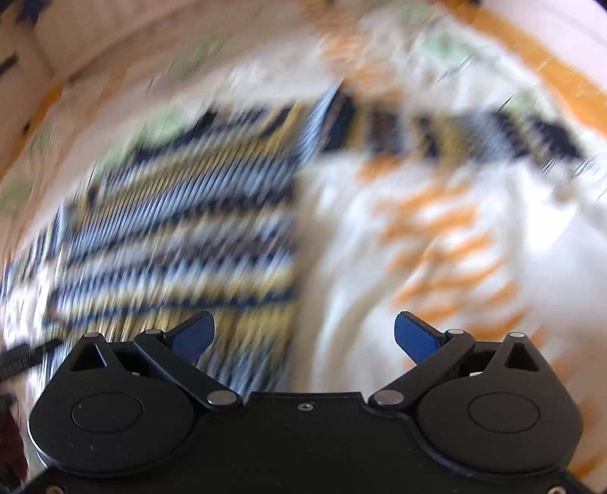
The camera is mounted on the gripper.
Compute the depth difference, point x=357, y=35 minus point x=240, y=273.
8.7 inches
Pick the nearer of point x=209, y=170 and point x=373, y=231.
point x=373, y=231
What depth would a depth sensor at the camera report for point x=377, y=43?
18.1 inches
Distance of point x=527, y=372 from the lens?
2.1 inches
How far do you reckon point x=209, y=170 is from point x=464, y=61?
19.1 inches
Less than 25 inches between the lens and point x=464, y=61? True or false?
true
